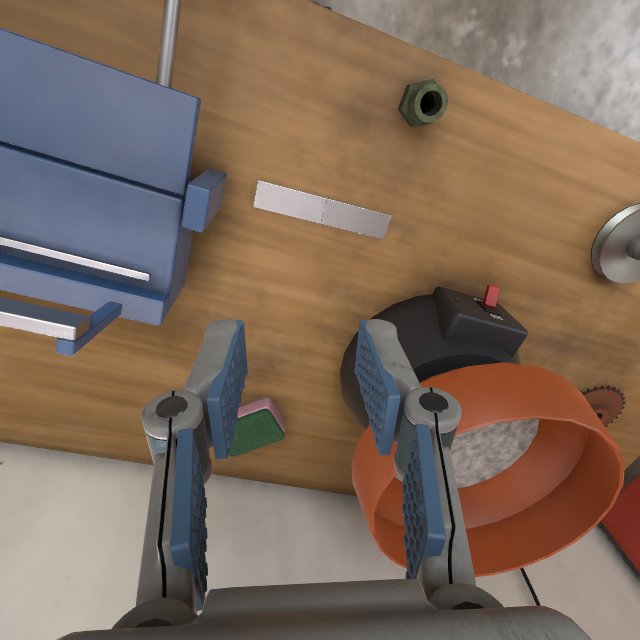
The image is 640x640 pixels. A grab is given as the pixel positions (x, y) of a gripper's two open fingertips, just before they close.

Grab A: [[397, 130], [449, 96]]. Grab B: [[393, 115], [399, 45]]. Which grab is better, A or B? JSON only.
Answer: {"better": "A", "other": "slips"}

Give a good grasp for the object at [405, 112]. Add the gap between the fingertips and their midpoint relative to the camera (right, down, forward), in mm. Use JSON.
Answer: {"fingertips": [[415, 137], [421, 67]], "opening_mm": 62, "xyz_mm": [100, -220, 385]}

